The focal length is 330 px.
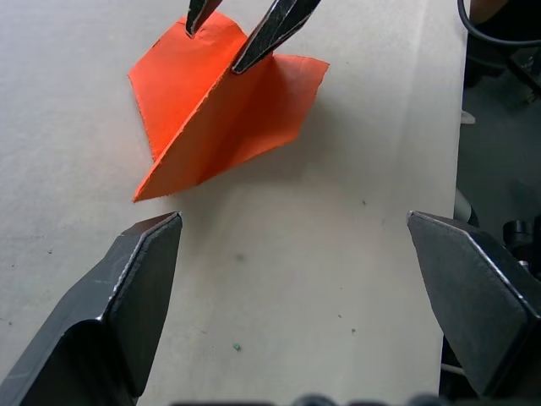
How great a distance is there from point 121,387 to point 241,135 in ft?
0.433

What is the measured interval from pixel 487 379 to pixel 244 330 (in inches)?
3.56

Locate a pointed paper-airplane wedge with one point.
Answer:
(220, 110)

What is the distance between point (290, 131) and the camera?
0.602 feet

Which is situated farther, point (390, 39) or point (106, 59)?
point (390, 39)

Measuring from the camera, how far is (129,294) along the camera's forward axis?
64 millimetres

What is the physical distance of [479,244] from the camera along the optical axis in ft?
0.235

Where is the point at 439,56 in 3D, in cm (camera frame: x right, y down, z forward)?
(14.8, -12.8, 28.9)

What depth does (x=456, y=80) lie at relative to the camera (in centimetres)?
28.0

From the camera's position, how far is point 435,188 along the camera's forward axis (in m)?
0.215

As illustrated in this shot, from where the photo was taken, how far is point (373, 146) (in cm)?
21.1

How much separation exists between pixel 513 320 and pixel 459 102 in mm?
255

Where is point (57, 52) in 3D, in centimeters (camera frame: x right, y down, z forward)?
(-9.9, -7.0, 15.4)

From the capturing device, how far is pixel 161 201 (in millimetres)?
148

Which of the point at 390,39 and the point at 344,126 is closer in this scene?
the point at 344,126

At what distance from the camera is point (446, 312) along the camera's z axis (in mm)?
81

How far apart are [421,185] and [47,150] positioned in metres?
0.203

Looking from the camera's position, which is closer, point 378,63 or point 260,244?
point 260,244
